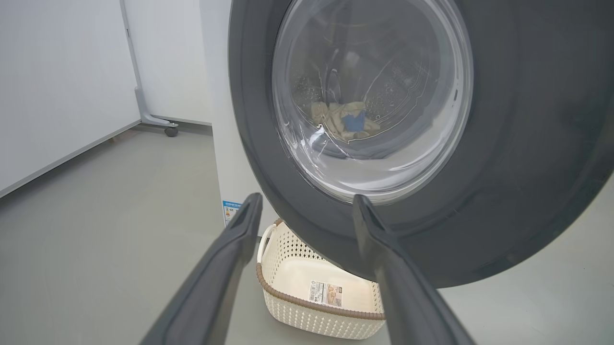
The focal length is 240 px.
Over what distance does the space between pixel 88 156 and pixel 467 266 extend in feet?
4.478

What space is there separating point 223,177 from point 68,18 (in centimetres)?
89.4

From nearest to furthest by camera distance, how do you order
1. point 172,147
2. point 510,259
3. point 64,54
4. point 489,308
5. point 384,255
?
point 384,255 < point 510,259 < point 489,308 < point 64,54 < point 172,147

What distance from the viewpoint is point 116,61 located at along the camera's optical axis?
101.0 cm

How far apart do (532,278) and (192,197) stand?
1091 millimetres

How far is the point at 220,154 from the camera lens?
1.760 ft

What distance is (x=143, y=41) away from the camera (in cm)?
103.0

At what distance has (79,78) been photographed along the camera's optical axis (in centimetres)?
87.8

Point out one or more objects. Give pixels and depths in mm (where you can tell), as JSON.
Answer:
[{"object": "door", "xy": [503, 143]}, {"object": "basket", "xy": [288, 297], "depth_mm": 402}, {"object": "white wall panel", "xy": [58, 86], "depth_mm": 811}]

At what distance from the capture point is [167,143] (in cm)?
115.7

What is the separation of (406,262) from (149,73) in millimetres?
1382

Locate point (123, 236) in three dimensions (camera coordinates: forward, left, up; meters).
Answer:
(0.661, 0.528, -0.202)

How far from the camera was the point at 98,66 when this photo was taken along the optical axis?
0.938 metres

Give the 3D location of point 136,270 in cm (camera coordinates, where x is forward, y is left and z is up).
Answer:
(57.6, 42.6, -26.0)

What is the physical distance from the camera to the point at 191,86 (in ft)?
3.608

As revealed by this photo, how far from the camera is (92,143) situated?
38.95 inches

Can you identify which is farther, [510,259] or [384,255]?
[510,259]

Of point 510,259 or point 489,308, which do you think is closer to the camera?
point 510,259
